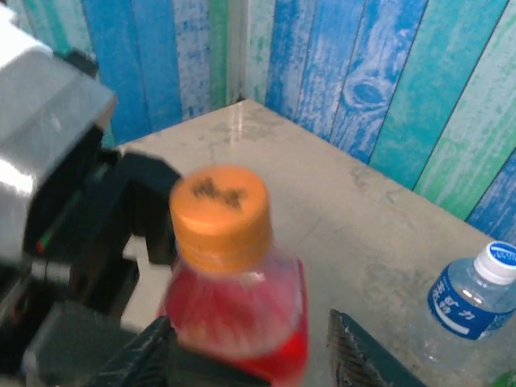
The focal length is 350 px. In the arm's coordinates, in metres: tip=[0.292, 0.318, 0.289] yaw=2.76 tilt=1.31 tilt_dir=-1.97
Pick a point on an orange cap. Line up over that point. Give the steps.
Orange cap: at (221, 202)
Spot straight below the gripper: (246, 384)
Gap right in the picture ≈ -0.010 m
Gap up in the picture ≈ 0.026 m
Picture right, in the arm's axes = (cos(yaw), sin(yaw)) = (cos(2.76), sin(2.76)) = (-0.928, 0.372)
Picture up, in the arm's axes = (-sin(yaw), cos(yaw)) = (-0.372, -0.928)
Move = gap right × picture right + gap up × picture up = -0.010 × (-0.928, 0.372) + 0.026 × (-0.372, -0.928) = (0.000, -0.028) m
Goal = tip + move = (0.292, 0.318) + (0.000, -0.028) = (0.292, 0.290) m
Length of the move = √(0.000² + (-0.028)²) = 0.028 m
Lined up to begin with (within 0.02 m)? 0.028 ≥ 0.02, so no
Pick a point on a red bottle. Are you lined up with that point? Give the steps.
Red bottle: at (235, 305)
Spot straight below the gripper: (246, 384)
Gap right in the picture ≈ -0.005 m
Gap up in the picture ≈ 0.015 m
Picture right, in the arm's axes = (cos(yaw), sin(yaw)) = (cos(2.76), sin(2.76)) = (-0.928, 0.372)
Picture up, in the arm's axes = (-sin(yaw), cos(yaw)) = (-0.372, -0.928)
Move = gap right × picture right + gap up × picture up = -0.005 × (-0.928, 0.372) + 0.015 × (-0.372, -0.928) = (-0.001, -0.016) m
Goal = tip + move = (0.292, 0.318) + (-0.001, -0.016) = (0.291, 0.302) m
Length of the move = √((-0.001)² + (-0.016)²) = 0.016 m
Lined up (within 0.02 m)? 0.016 < 0.02, so yes
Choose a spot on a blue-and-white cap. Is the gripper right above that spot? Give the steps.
Blue-and-white cap: at (500, 263)
Spot straight below the gripper: (246, 384)
Gap right in the picture ≈ 0.205 m
Gap up in the picture ≈ 0.131 m
Picture right, in the arm's axes = (cos(yaw), sin(yaw)) = (cos(2.76), sin(2.76)) = (-0.928, 0.372)
Picture up, in the arm's axes = (-sin(yaw), cos(yaw)) = (-0.372, -0.928)
Move = gap right × picture right + gap up × picture up = 0.205 × (-0.928, 0.372) + 0.131 × (-0.372, -0.928) = (-0.239, -0.045) m
Goal = tip + move = (0.292, 0.318) + (-0.239, -0.045) = (0.053, 0.273) m
Length of the move = √((-0.239)² + (-0.045)²) = 0.243 m
Lined up (within 0.02 m)? 0.243 ≥ 0.02, so no
